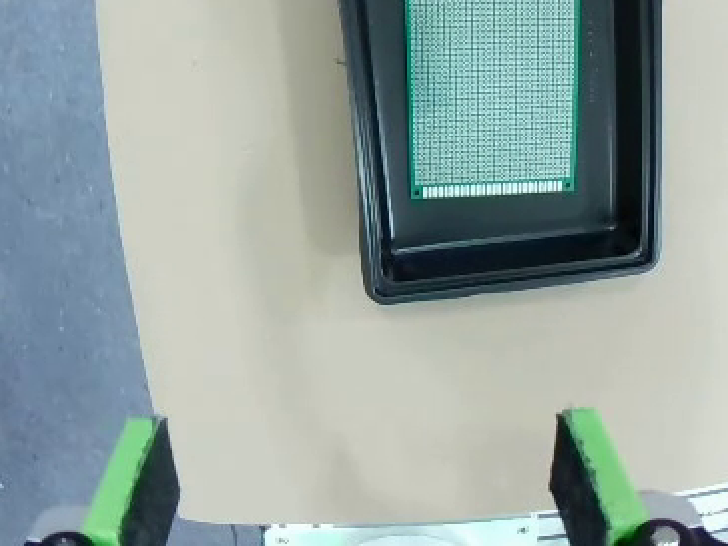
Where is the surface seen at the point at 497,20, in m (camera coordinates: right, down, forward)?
(0.059, -0.110, 0.299)

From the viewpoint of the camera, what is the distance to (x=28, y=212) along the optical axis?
1.244 m

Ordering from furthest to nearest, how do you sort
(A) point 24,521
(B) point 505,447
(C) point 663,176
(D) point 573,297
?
(A) point 24,521 > (B) point 505,447 > (D) point 573,297 > (C) point 663,176

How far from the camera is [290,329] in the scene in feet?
1.202

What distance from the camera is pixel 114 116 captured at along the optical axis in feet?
1.043

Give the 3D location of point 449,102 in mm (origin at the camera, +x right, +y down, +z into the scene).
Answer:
(39, -76, 315)

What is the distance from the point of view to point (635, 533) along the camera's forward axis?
10.1cm

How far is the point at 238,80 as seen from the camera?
0.312 meters

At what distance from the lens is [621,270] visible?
0.322 meters

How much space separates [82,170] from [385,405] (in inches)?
39.36

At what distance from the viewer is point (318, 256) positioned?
349 mm

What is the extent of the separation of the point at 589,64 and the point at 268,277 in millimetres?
185

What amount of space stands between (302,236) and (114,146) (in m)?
0.100

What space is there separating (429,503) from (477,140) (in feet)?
0.729

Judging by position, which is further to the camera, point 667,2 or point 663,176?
point 663,176

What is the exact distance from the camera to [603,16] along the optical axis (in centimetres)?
29.8

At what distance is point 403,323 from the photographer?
36.6 centimetres

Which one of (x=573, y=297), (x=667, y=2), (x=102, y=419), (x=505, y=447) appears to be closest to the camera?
(x=667, y=2)

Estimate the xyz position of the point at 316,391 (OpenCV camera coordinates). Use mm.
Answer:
(-26, 64, 383)

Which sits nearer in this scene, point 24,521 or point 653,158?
point 653,158

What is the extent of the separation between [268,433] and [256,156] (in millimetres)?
159

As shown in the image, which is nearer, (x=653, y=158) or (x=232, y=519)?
(x=653, y=158)

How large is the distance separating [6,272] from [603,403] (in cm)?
124.1
